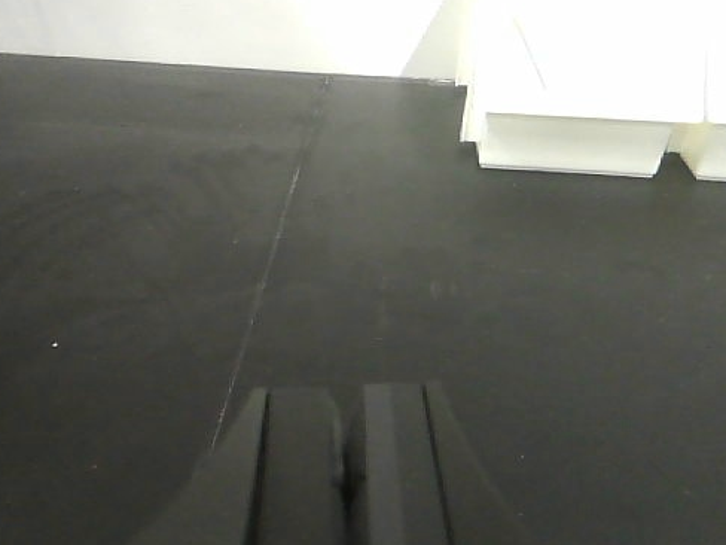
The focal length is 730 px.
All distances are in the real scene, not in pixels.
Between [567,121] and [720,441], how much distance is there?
25.7 cm

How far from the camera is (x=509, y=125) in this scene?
0.527 metres

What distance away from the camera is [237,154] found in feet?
1.833

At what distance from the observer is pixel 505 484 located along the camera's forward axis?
1.006 feet

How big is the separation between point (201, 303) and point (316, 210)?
0.122 metres

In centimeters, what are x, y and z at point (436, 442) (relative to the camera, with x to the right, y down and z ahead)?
(1.0, 2.2, 9.7)

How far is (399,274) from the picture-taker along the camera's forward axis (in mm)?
431

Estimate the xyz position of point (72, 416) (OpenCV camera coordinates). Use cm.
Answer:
(-12.8, 6.3, 32.5)

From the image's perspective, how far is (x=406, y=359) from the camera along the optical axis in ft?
1.207

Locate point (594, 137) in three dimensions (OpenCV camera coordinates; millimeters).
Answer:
(164, -96, 527)

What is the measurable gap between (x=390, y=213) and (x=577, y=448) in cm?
21.5

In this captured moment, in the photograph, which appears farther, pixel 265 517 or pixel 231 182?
pixel 231 182

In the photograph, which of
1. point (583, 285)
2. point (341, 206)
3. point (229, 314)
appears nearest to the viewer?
point (229, 314)

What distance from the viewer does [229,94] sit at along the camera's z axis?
0.658m

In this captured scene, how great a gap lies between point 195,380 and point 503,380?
14.7 centimetres

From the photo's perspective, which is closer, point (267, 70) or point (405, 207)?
point (405, 207)

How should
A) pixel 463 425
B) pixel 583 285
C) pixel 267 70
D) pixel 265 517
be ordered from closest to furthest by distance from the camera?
pixel 265 517 → pixel 463 425 → pixel 583 285 → pixel 267 70

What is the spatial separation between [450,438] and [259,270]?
33.8 cm

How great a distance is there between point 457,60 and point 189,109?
265mm

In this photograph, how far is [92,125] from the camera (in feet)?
1.930

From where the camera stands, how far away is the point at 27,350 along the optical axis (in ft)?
1.178

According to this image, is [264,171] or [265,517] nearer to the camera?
[265,517]

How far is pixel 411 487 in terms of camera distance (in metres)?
0.089
